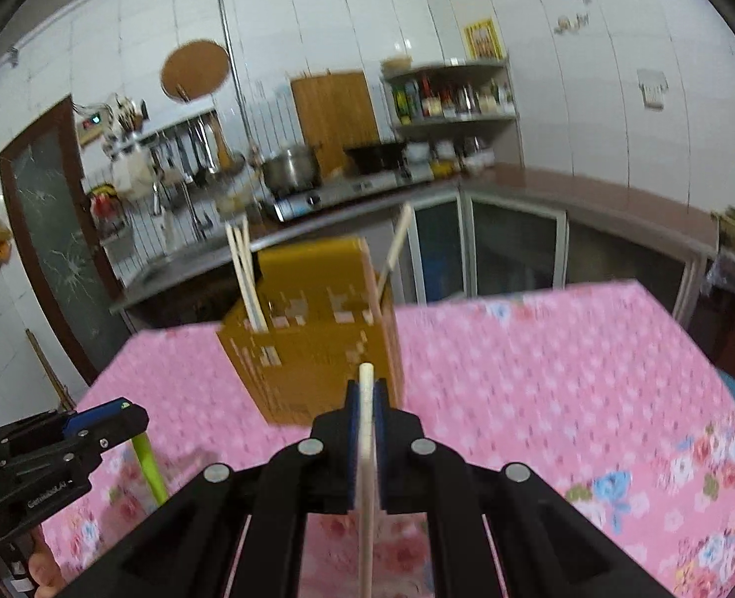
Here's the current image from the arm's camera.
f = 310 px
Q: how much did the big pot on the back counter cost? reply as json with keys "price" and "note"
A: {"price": null, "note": "can't tell the price from a photo"}
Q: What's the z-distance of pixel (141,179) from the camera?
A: 1.03 m
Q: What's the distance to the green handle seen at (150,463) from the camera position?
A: 0.13 m
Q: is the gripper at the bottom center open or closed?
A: closed, on a pale stick
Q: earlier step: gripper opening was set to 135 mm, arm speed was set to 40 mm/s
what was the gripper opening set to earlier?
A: 135 mm
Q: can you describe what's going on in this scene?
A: it's a kitchen with white tiled walls, and a table in front is covered with a pink floral cloth. a yellow holder with some pale sticks in it sits on the table, with grippers in the foreground. behind it there's a counter with a pot, cutting boards and utensils on the wall, and a corner shelf of bottles.
